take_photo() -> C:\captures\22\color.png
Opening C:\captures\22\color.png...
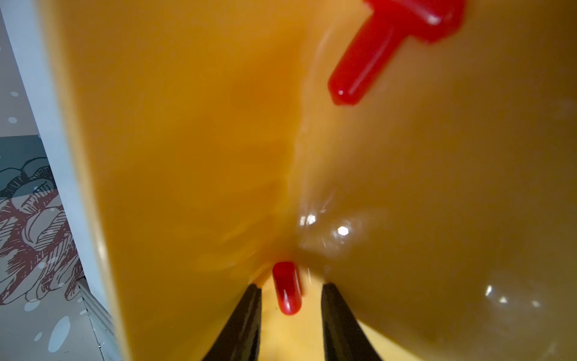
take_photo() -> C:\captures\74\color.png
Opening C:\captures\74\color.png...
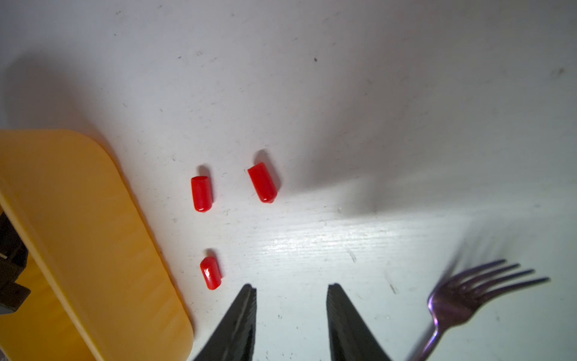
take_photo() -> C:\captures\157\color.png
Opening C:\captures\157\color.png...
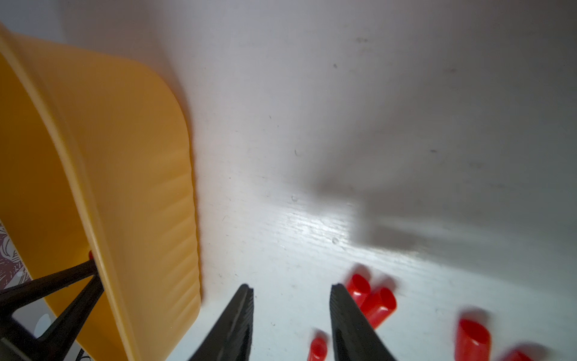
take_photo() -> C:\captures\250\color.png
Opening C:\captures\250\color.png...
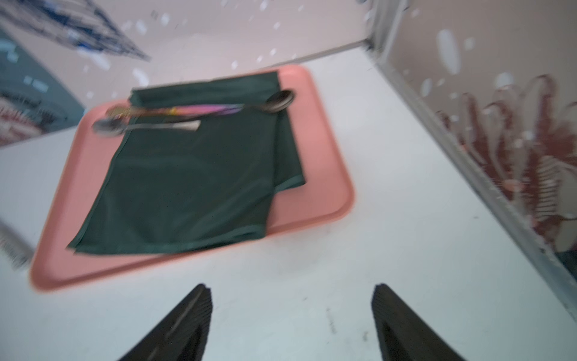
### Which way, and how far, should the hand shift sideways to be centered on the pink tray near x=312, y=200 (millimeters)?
28mm right

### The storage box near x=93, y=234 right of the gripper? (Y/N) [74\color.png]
N

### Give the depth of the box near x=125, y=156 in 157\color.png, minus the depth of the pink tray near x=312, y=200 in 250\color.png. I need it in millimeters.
-162mm

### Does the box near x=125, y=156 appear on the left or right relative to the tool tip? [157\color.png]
left

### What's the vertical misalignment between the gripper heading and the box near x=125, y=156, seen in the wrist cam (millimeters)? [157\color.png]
56mm up

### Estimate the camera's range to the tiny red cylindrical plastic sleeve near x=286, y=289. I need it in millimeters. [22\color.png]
99mm

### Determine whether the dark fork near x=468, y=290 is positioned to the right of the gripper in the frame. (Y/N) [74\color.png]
Y

